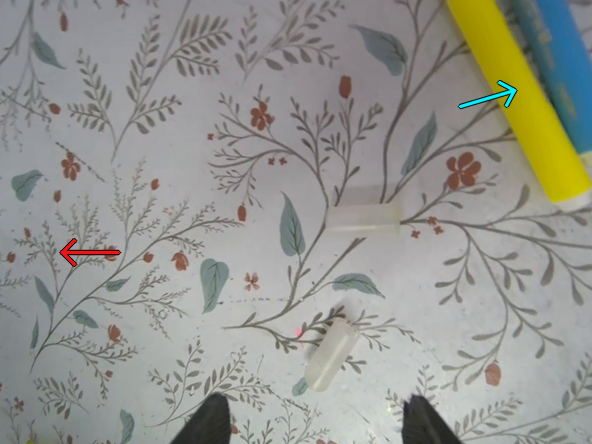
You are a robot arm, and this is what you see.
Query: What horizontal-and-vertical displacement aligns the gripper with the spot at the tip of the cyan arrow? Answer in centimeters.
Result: right by 8.0 centimetres; up by 7.9 centimetres
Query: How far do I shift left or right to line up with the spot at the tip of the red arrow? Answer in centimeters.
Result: left by 18.5 centimetres
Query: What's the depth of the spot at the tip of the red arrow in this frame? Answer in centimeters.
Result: 22.8 centimetres
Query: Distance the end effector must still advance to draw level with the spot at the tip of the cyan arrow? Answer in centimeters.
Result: 7.9 centimetres
